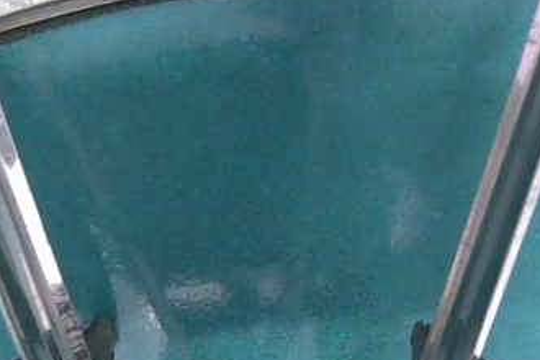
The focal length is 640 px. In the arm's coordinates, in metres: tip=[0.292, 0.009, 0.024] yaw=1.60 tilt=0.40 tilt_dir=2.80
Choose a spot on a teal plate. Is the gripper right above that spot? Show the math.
Teal plate: pixel (256, 139)
Where the gripper would land: (257, 326)
Offset right in the picture ≈ -0.001 m
Offset up in the picture ≈ 0.047 m
Picture right, in the arm's axes = (cos(yaw), sin(yaw)) = (cos(1.60), sin(1.60)) = (-0.029, 1.000)
Picture up, in the arm's axes = (-sin(yaw), cos(yaw)) = (-1.000, -0.029)
Move = offset right * picture right + offset up * picture up = -0.001 * (-0.029, 1.000) + 0.047 * (-1.000, -0.029) = (-0.047, -0.002) m
Goal = tip + move = (0.292, 0.009) + (-0.047, -0.002) = (0.245, 0.007) m
Distance to move = sqrt((-0.047)^2 + (-0.002)^2) = 0.047 m
Lined up (within 0.02 m)? 0.047 >= 0.02, so no
